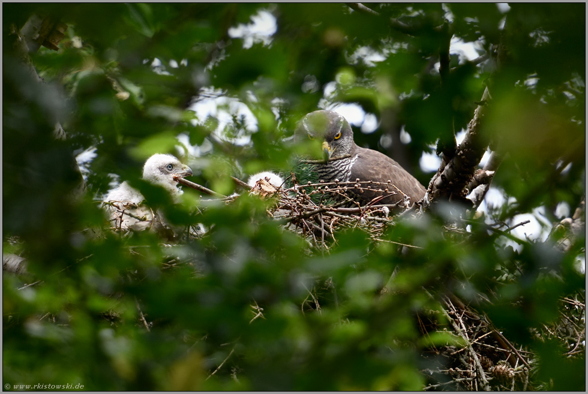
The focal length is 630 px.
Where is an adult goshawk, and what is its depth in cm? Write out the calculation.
Location: (357, 162)
Opposite edges: (302, 120), (413, 202)
Apparent span = sqrt((413 - 302)^2 + (202 - 120)^2) = 138 px
Physical span ≈ 36.8 cm
Depth = focal length * physical span / apparent span = 630 * 36.8 / 138 = 168.0 cm
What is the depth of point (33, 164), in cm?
69.2
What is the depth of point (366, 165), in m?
1.67
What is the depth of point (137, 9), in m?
0.72
